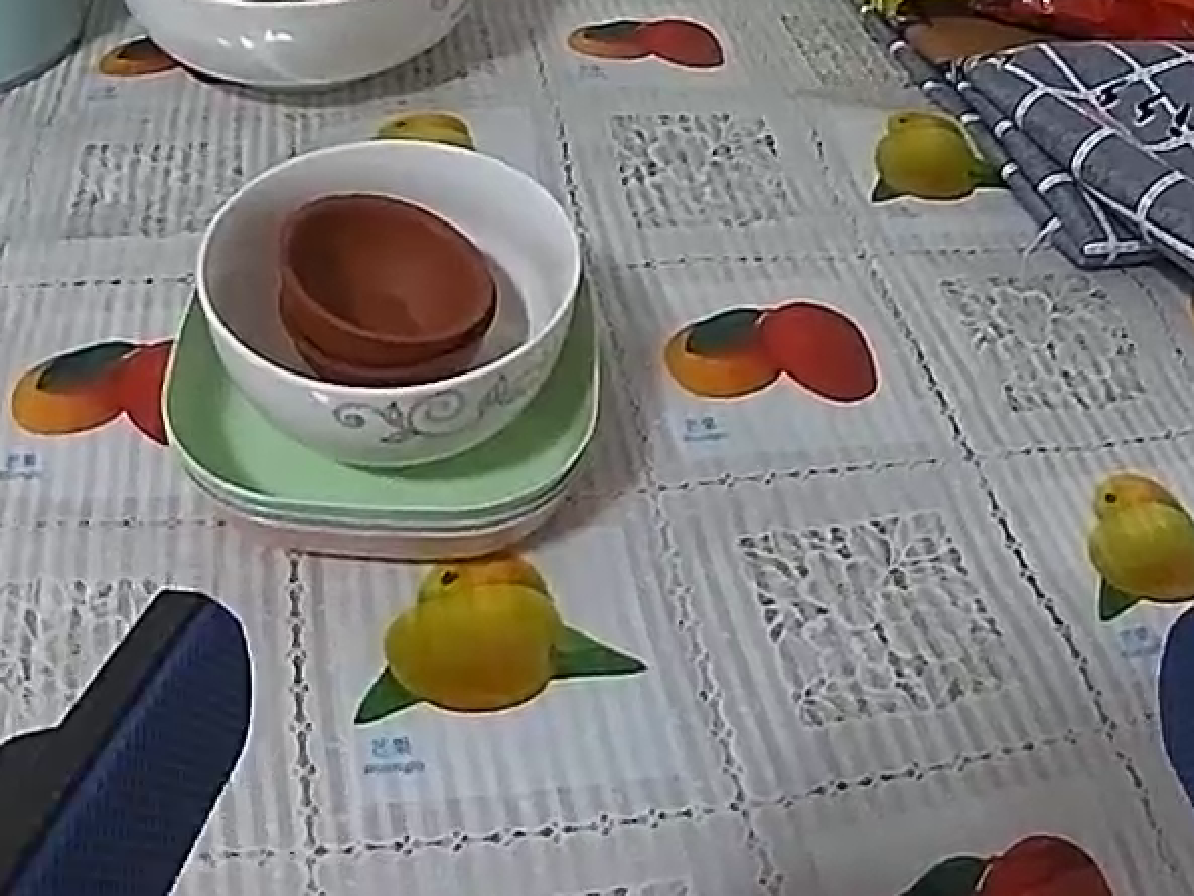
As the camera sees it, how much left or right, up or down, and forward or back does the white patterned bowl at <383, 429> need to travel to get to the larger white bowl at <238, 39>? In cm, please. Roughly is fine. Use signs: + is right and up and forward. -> (-11, 15, 16)
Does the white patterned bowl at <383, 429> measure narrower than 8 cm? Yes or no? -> no
